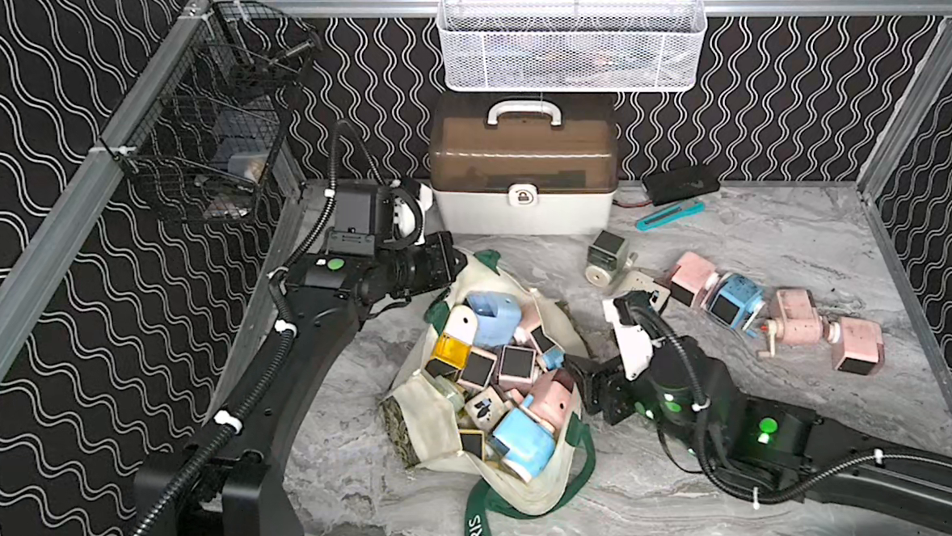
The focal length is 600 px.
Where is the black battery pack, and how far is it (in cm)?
(672, 186), 120.1 cm
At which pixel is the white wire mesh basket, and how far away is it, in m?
(596, 35), 0.612 m
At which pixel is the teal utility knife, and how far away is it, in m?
(663, 216), 1.161 m
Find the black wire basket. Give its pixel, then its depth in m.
(201, 141), 0.953 m
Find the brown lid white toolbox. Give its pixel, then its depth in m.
(499, 165), 1.094 m
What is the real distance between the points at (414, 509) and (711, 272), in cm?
59.9
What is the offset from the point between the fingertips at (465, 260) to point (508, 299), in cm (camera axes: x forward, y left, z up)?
7.4, -5.5, -6.0
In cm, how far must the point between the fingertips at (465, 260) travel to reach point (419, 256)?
11.7
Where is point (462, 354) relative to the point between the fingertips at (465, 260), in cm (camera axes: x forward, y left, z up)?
-0.6, 0.2, -12.9
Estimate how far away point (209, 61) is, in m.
0.989
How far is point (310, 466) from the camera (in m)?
0.875
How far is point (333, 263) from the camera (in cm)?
59.1
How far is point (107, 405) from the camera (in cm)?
74.6
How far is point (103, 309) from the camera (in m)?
0.740
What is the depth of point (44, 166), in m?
0.651
